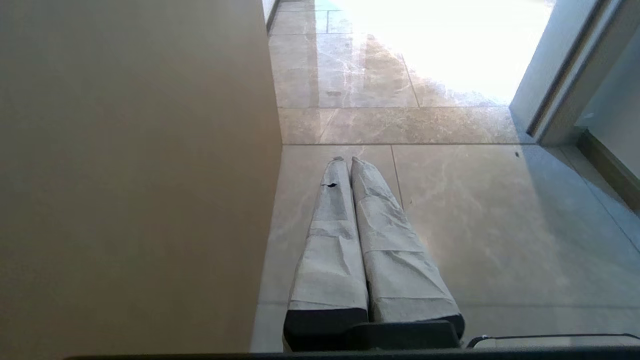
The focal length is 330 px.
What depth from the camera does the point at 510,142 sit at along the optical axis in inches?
47.59

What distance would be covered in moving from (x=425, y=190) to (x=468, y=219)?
0.16m

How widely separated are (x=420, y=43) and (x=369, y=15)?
20.87 inches

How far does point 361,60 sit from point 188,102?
1.46 meters

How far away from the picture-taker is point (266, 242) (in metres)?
0.91

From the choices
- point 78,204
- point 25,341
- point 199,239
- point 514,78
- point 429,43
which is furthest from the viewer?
point 429,43

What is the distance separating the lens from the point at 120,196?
0.28 m

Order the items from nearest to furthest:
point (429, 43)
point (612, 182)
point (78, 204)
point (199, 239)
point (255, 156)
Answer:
point (78, 204) → point (199, 239) → point (255, 156) → point (612, 182) → point (429, 43)

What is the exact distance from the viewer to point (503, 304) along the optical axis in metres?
0.78

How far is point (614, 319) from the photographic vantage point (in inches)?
29.69

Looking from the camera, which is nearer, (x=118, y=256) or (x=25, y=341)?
(x=25, y=341)

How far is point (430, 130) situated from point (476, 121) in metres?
0.21

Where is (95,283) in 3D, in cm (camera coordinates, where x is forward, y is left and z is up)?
(25.3, 17.5, -7.6)

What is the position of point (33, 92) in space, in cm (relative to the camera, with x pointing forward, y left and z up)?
(20.0, 17.6, 5.7)

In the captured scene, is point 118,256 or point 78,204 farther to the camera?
point 118,256

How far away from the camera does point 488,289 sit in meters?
0.81

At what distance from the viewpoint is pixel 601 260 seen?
0.86 meters

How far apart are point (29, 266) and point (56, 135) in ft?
0.28

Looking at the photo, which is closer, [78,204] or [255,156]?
[78,204]

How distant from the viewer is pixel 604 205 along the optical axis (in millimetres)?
990

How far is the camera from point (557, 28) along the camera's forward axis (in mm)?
1069

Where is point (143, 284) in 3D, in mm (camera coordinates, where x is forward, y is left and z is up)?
(317, 172, -97)

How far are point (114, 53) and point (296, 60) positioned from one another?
156.1 cm
